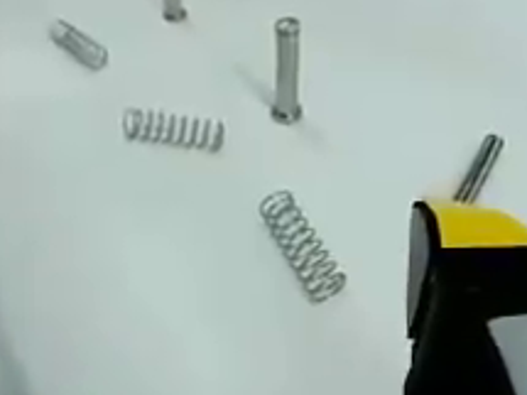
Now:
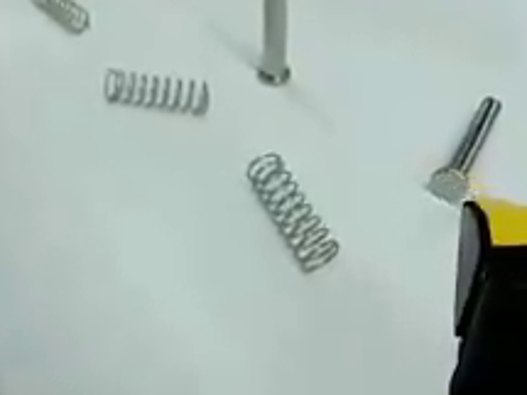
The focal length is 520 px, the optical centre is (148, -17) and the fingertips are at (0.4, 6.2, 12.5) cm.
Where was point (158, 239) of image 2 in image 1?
[175, 271]
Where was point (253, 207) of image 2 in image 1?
[266, 242]
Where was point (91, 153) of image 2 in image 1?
[110, 189]
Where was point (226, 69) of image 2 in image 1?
[241, 106]
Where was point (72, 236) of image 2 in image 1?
[93, 268]
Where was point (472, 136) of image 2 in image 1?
[475, 173]
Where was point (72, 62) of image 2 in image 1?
[91, 99]
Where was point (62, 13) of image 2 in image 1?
[80, 50]
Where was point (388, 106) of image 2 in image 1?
[395, 142]
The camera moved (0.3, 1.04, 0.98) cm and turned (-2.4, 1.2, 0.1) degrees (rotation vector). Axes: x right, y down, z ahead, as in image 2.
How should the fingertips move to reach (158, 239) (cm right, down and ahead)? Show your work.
Match in image 1: (175, 271)
Lens distortion: too large to triangulate
Depth by eye ~ 18.4 cm
Right of the camera ~ 0.4 cm
Down from the camera ~ 9.9 cm
From the fingertips = (right, down, depth) - fingertips = (0.4, 9.9, 18.4) - (0.4, 6.2, 12.5) = (0.0, 3.7, 5.9) cm
Would closing now pinch that exact spot? no
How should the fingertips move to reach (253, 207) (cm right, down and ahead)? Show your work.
Match in image 1: (266, 242)
Lens distortion: too large to triangulate
Depth by eye ~ 19.1 cm
Right of the camera ~ 4.2 cm
Down from the camera ~ 8.9 cm
From the fingertips = (right, down, depth) - fingertips = (4.2, 8.9, 19.1) - (0.4, 6.2, 12.5) = (3.8, 2.7, 6.6) cm
Would closing now pinch that exact spot? no
